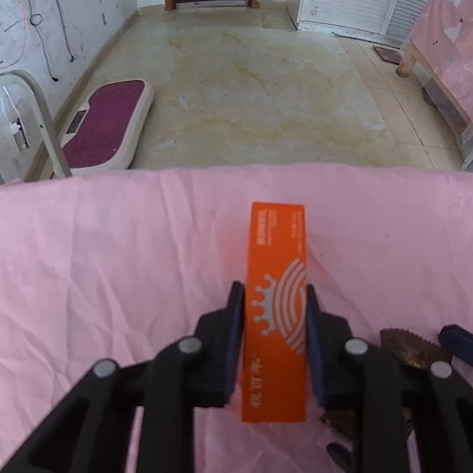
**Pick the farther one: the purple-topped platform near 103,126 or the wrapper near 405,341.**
Probably the purple-topped platform.

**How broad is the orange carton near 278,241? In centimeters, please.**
Looks like 2.3 cm.

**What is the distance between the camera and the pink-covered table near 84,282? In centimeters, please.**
It's roughly 11.7 cm from the lens.

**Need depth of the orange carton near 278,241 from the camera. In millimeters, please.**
About 116 mm from the camera.

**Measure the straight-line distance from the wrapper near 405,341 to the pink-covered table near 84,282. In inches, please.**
My estimate is 6.1 in.

